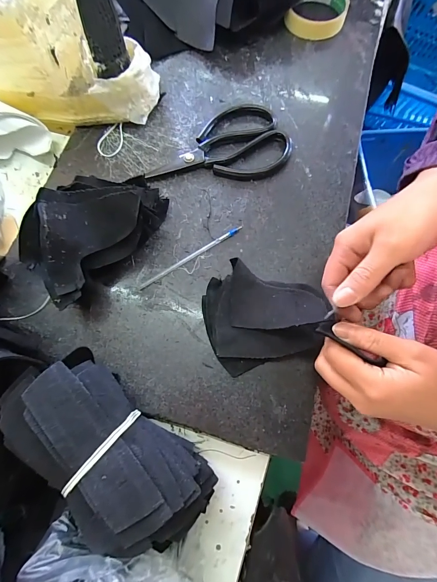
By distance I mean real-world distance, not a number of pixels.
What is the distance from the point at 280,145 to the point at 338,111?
3.69 inches

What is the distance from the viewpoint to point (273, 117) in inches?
14.66

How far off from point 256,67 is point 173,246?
0.280 meters

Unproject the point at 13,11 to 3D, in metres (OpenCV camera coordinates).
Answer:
(-0.186, -0.254, 0.272)

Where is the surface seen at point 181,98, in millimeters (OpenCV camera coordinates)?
(-47, -246, 384)

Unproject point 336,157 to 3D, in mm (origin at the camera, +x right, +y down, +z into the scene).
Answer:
(140, -158, 356)

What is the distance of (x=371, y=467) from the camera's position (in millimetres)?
399

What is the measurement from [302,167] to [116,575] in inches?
15.56

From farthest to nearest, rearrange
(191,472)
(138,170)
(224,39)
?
1. (224,39)
2. (138,170)
3. (191,472)

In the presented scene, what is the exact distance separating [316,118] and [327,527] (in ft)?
1.860

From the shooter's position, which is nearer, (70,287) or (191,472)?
(191,472)

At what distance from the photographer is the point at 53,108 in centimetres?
35.9

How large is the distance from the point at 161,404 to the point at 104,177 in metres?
0.263

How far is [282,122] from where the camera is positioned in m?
0.371

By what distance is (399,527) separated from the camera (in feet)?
1.182

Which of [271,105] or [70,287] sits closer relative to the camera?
[70,287]

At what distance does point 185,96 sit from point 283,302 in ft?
0.983

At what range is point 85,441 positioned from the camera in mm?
209

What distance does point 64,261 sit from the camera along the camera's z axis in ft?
0.874

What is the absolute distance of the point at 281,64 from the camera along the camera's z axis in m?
0.400

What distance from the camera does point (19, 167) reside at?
375 millimetres

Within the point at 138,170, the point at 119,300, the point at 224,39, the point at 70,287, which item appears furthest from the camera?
the point at 224,39
